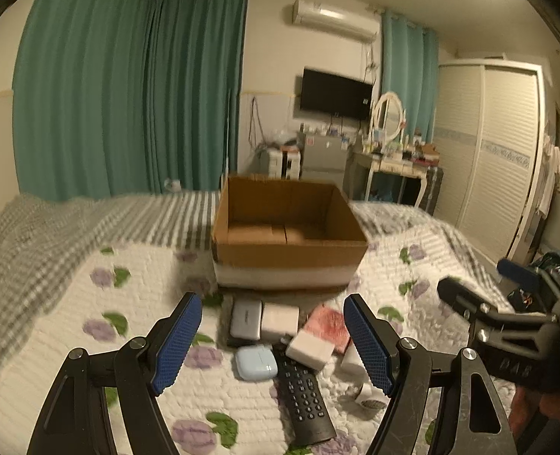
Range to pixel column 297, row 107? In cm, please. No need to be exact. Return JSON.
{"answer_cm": 199}
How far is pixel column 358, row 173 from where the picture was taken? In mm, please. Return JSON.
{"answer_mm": 2189}
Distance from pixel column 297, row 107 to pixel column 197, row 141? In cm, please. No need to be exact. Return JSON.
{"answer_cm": 100}
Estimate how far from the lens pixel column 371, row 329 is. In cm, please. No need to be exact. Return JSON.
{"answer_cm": 9}
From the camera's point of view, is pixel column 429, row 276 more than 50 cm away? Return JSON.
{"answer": false}
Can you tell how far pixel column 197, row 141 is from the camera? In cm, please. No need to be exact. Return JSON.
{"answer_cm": 201}
